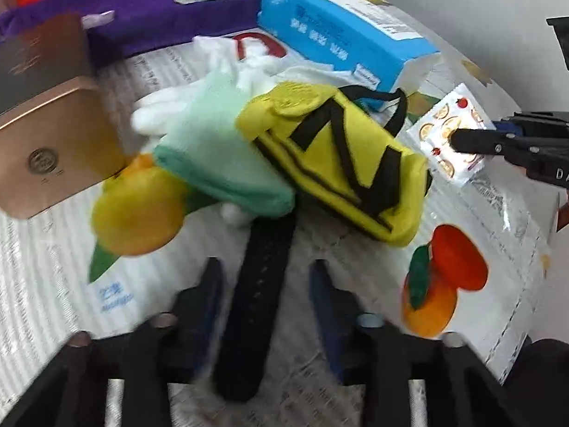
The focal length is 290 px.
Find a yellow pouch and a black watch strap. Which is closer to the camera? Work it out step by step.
Yellow pouch: pixel (336, 154), depth ≈ 14.1 cm
Black watch strap: pixel (248, 330), depth ≈ 11.2 cm
Depths: 11.2 < 14.1
Closer to the camera: black watch strap
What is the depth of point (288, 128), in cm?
13.4
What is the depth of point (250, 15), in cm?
24.1
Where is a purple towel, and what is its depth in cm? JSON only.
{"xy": [148, 21], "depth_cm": 18.9}
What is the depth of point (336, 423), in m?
0.093
